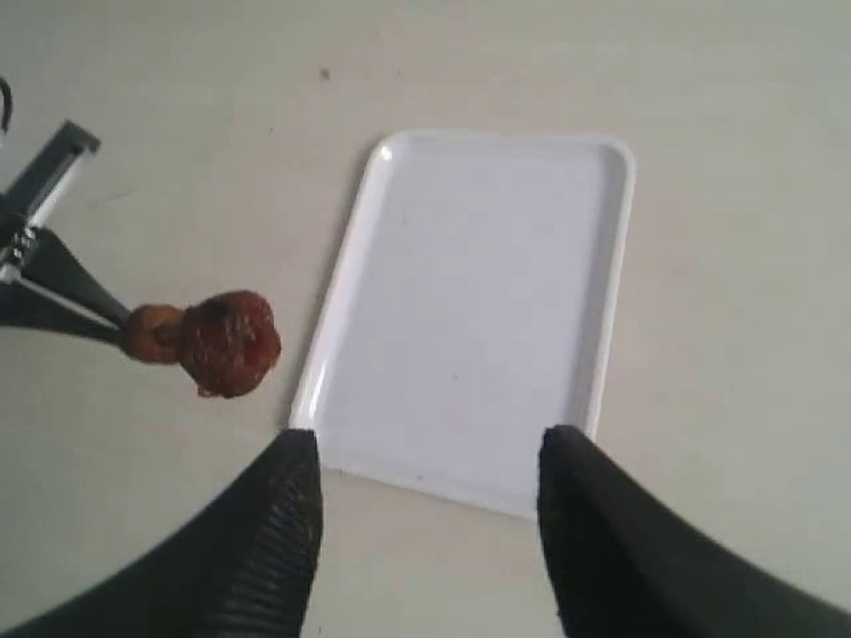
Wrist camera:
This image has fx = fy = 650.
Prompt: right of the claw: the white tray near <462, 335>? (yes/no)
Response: Yes

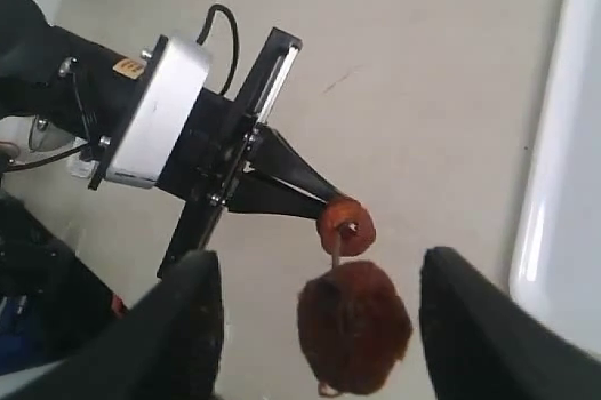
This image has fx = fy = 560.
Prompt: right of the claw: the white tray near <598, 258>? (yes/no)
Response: Yes

